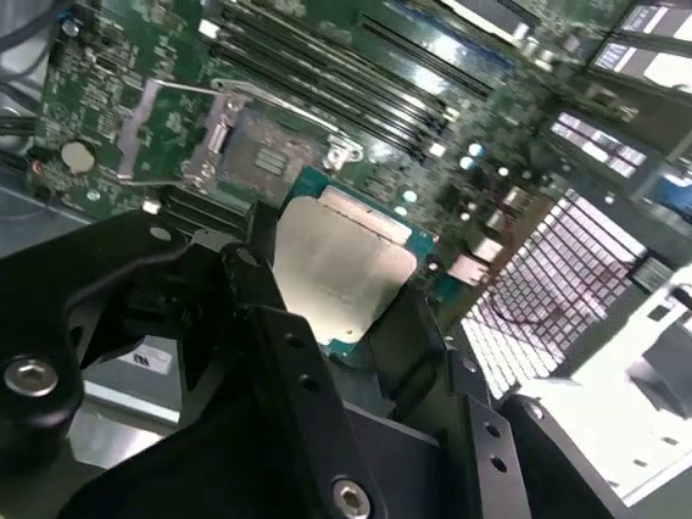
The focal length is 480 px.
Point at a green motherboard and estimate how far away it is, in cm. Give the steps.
Position in the image: (208, 98)
Edges: (42, 97), (537, 124)
Size in the image = sqrt((537 - 42)**2 + (124 - 97)**2) = 496 px
Actual size ~ 30.9 cm
Distance from the camera = focal length * actual size / size in the image = 480 * 30.9 / 496 = 29.9 cm
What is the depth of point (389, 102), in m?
0.295
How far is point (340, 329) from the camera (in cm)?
15.9
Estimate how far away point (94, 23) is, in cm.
27.2
